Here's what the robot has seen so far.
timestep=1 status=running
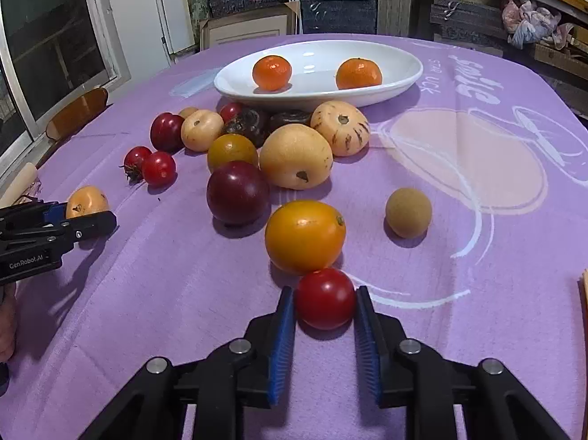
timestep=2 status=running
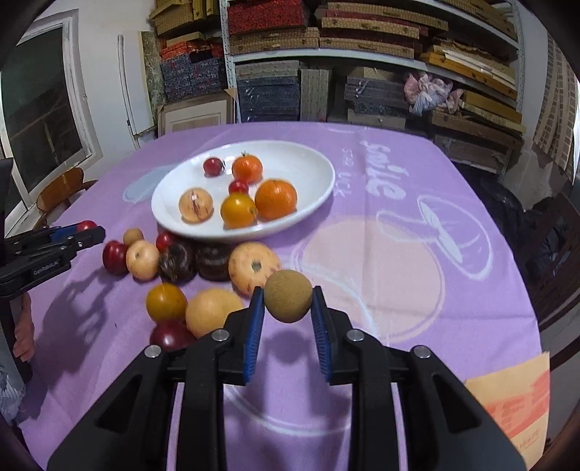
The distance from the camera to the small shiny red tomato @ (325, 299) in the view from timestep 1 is 11.2 cm.
